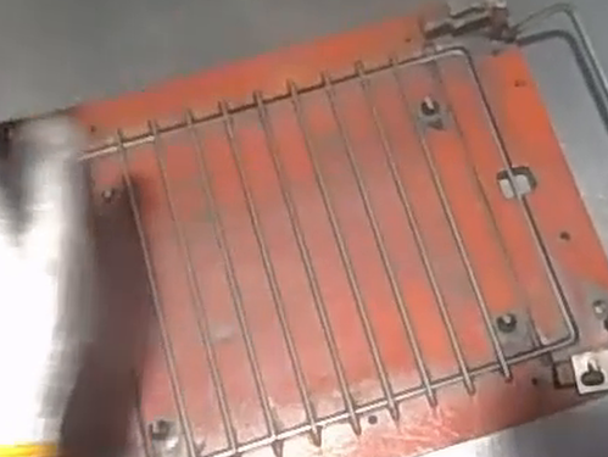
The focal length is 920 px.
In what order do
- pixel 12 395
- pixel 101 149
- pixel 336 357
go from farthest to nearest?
pixel 101 149, pixel 336 357, pixel 12 395

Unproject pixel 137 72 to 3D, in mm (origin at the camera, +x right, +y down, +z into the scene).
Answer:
(-96, -91, 553)

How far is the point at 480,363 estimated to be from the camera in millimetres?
461

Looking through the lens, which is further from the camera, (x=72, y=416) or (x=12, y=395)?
(x=72, y=416)

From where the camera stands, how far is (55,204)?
0.398 meters

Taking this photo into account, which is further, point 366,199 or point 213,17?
point 213,17

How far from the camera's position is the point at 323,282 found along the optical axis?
19.07 inches

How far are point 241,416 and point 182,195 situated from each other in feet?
0.411

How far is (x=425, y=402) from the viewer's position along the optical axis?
45.7cm

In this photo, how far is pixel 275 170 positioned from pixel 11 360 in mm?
186

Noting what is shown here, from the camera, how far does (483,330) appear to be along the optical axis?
46.5 cm

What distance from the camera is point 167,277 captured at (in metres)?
0.499

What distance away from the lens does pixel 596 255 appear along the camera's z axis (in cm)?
47.3

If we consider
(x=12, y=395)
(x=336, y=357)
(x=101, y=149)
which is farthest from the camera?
(x=101, y=149)

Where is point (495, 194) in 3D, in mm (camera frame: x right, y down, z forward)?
(104, -19, 493)

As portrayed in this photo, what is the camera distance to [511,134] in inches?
19.75

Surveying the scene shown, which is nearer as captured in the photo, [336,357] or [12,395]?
[12,395]

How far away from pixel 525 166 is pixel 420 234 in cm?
7.0

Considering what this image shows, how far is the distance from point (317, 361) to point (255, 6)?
0.231 meters

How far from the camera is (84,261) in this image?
0.393 metres

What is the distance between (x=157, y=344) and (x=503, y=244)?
188 mm

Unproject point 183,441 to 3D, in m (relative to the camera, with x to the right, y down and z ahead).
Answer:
(-0.059, 0.106, 0.466)

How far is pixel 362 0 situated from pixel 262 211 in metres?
0.152
